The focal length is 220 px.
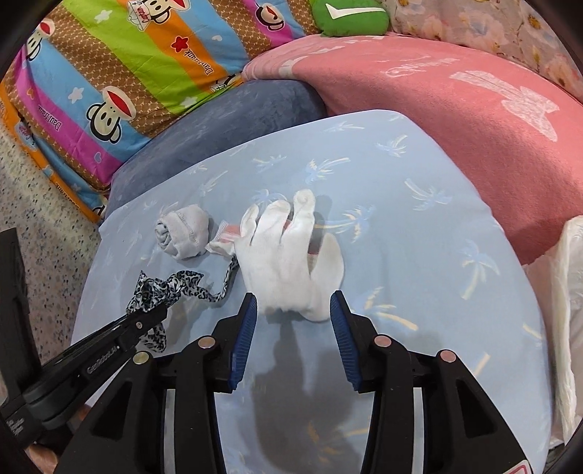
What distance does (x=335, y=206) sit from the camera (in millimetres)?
211

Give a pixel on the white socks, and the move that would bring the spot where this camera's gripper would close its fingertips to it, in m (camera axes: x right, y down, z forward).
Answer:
[287, 255], offset (-0.005, -0.029, 0.035)

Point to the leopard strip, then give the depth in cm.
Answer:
[171,287], 15.8 cm

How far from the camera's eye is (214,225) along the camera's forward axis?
0.25 metres

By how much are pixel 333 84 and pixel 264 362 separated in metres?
0.54

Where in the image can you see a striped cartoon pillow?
(109,73)

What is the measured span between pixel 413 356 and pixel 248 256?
129 mm

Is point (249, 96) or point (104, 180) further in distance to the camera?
point (104, 180)

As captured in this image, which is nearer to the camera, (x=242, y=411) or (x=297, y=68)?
(x=242, y=411)

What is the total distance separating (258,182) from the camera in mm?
269

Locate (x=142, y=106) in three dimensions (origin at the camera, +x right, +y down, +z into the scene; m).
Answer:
(-0.548, -0.505, 0.569)

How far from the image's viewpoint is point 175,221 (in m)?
0.20

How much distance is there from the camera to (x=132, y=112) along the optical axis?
0.56 meters

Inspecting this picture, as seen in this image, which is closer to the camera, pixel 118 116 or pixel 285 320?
pixel 285 320

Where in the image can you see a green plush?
(349,16)

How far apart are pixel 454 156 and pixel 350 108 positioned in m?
0.27

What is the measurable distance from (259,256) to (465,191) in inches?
8.17

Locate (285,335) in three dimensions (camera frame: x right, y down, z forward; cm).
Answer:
(-0.5, 6.7, 15.8)

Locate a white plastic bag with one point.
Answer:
(568, 292)

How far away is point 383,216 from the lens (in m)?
0.19

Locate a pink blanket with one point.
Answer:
[473,127]

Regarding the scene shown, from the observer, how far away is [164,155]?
19.52 inches

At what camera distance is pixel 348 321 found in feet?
0.31
